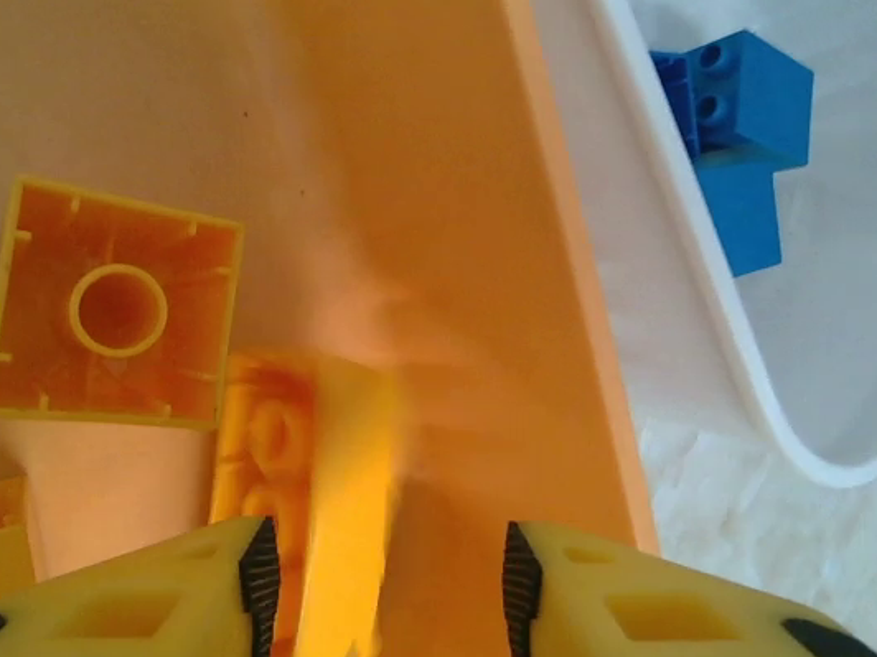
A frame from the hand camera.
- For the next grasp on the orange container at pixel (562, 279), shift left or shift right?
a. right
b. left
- a. right
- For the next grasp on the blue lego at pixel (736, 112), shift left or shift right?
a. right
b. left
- a. right
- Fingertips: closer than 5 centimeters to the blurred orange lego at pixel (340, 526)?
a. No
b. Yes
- b. Yes
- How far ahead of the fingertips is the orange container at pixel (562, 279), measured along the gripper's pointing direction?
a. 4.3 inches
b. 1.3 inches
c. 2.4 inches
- b. 1.3 inches
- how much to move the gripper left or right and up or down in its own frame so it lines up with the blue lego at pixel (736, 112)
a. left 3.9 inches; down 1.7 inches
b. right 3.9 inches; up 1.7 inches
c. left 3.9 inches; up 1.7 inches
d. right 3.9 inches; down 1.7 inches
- b. right 3.9 inches; up 1.7 inches
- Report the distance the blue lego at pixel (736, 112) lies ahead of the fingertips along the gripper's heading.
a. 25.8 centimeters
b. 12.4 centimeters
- b. 12.4 centimeters
